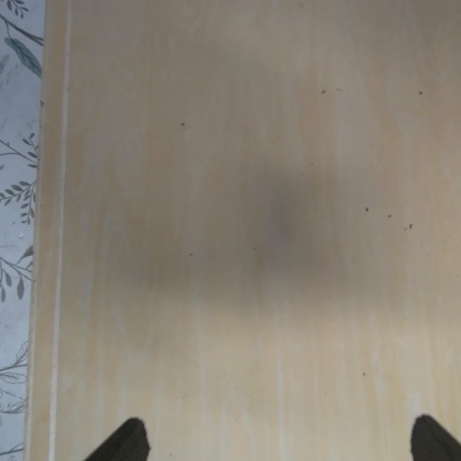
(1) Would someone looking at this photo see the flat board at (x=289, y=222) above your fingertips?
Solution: yes
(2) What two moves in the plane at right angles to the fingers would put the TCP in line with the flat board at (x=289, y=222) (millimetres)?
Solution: right by 7 millimetres, up by 28 millimetres
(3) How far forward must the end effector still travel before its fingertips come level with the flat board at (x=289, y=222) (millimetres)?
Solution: 97 millimetres
